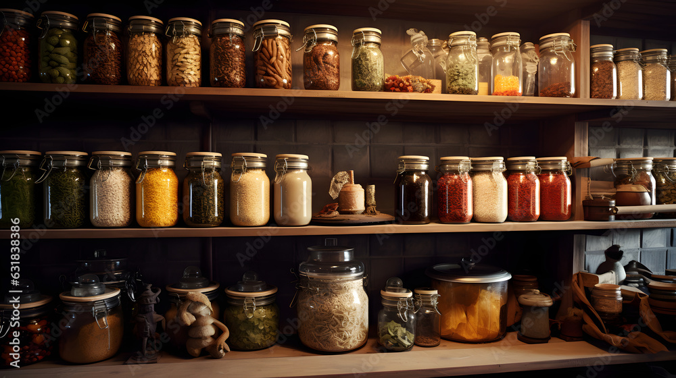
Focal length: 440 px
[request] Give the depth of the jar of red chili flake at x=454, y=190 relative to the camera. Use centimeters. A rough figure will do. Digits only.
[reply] 109
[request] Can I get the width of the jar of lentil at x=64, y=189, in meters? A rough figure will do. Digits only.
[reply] 0.11
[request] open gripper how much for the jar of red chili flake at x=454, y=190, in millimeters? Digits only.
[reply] 85
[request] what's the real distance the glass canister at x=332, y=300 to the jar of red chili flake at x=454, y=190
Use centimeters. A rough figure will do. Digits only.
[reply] 40
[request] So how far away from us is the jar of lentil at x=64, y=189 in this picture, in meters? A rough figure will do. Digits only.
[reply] 1.00
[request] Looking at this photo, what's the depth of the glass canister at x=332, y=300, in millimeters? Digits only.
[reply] 1054
